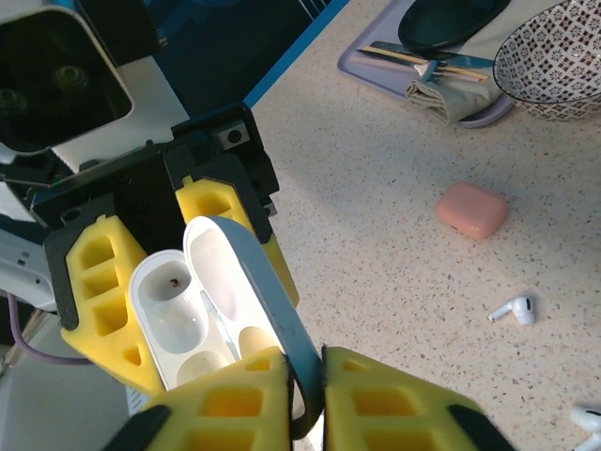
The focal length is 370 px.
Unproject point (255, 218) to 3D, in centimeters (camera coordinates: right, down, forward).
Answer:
(-1.5, -0.4, 12.1)

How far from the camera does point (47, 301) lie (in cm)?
41.7

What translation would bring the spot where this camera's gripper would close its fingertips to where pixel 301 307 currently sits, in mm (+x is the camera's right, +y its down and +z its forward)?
(-1, 54, 322)

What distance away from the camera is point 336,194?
46.7 cm

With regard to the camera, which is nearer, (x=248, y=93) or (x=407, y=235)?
(x=407, y=235)

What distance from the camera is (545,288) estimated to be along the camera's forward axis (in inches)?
11.22

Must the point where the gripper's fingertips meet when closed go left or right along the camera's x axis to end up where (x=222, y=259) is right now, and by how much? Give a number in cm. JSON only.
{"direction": "left", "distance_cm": 2.3}

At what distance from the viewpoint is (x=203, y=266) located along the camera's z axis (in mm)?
102

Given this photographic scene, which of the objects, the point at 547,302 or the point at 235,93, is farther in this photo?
the point at 235,93

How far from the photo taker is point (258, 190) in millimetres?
165

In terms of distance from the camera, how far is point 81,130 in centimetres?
11.7

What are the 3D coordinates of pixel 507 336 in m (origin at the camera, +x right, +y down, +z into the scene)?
(0.161, 0.084, 0.285)

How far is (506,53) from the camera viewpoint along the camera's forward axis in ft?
1.120

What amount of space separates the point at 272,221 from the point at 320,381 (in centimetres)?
43.8

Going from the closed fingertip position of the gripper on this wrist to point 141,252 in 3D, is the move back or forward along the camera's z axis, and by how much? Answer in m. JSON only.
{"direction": "forward", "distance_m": 0.033}

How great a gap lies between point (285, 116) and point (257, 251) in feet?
1.849

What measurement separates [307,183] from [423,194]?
172 mm

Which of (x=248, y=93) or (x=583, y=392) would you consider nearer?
(x=583, y=392)

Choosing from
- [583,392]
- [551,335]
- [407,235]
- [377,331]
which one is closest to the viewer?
[583,392]

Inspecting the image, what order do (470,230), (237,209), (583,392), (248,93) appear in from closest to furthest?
(237,209), (583,392), (470,230), (248,93)

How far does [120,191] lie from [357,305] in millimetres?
281

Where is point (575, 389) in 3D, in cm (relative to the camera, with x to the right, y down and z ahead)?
(18.6, 10.9, 24.7)

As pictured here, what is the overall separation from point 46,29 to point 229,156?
62 millimetres

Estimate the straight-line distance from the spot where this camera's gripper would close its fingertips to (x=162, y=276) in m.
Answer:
0.050

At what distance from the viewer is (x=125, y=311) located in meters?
0.113

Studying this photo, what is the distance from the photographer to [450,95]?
0.378 metres

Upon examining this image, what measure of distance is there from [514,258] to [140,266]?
0.304m
